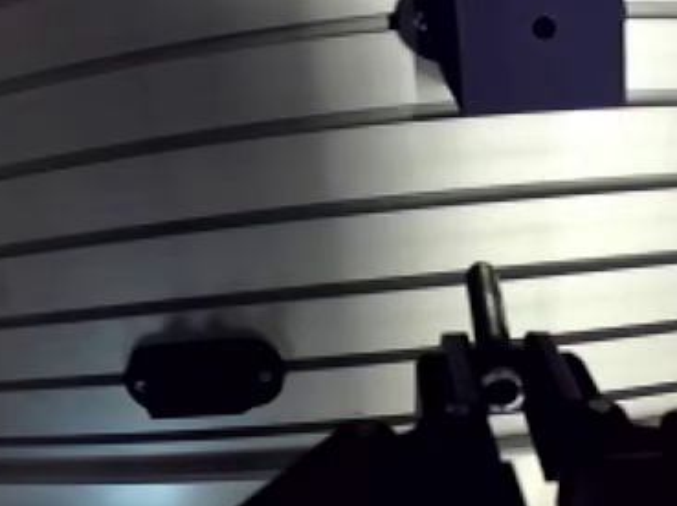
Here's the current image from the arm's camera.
Is the black oval holder small enough across to fit a 20 mm opening? Return a boolean.
false
Out of the black oval holder and the blue block, which one is the farther away?
black oval holder
